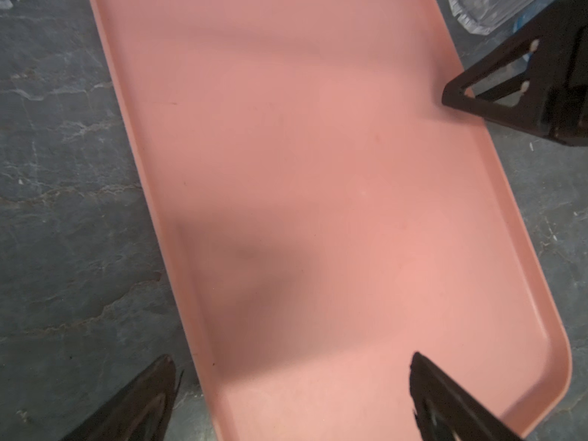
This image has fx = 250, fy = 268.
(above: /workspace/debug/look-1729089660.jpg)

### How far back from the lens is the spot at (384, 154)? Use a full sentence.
The scene depth at the spot at (384, 154) is 19.4 cm.

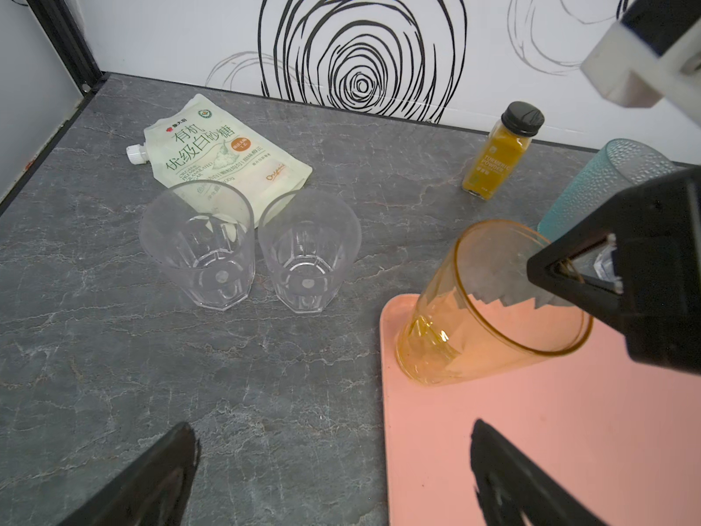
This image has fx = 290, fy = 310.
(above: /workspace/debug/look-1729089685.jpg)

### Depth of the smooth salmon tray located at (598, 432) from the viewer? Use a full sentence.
Relative to the camera, the smooth salmon tray located at (598, 432) sits at a depth of 28.6 cm.

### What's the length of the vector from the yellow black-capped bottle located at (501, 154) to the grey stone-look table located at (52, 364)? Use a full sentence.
The segment joining the yellow black-capped bottle located at (501, 154) and the grey stone-look table located at (52, 364) has a length of 49.6 cm.

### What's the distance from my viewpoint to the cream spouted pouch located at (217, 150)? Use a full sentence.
In this image, the depth of the cream spouted pouch located at (217, 150) is roughly 36.9 cm.

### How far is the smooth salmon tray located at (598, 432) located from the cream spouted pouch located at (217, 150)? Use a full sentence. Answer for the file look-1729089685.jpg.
The real-world distance between the smooth salmon tray located at (598, 432) and the cream spouted pouch located at (217, 150) is approximately 49.8 cm.

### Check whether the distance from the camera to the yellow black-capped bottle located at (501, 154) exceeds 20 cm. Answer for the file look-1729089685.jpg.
Yes

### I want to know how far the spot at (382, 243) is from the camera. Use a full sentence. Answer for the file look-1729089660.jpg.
The camera sees the spot at (382, 243) at a depth of 18.0 cm.

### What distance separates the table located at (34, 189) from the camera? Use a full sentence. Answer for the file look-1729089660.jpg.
Along the camera's viewing axis, the table located at (34, 189) is 12.8 cm out.

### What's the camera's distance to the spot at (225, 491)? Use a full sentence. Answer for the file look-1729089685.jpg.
The image puts the spot at (225, 491) at a depth of 21.6 cm.

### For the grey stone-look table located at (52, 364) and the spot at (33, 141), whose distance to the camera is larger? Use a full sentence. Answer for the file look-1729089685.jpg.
In terms of distance to the camera, between the grey stone-look table located at (52, 364) and the spot at (33, 141) the larger belongs to the spot at (33, 141).

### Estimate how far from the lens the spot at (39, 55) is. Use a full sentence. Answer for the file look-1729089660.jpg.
Along the camera's viewing axis, the spot at (39, 55) is 13.9 cm out.

